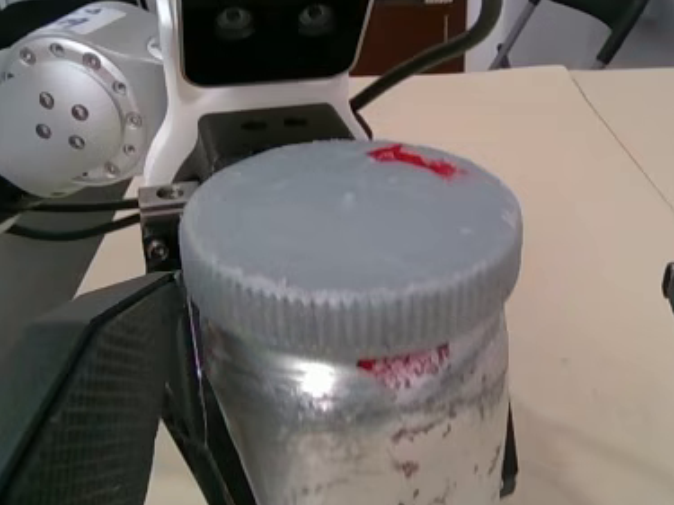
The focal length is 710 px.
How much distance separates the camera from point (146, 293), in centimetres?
Approximately 8.8cm.

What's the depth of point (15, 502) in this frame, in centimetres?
Approximately 5.9cm.

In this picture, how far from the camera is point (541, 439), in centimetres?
Approximately 31.2cm.

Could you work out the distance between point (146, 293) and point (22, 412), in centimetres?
Approximately 2.6cm.

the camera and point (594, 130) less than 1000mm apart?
Yes.

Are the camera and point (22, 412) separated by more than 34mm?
Yes.

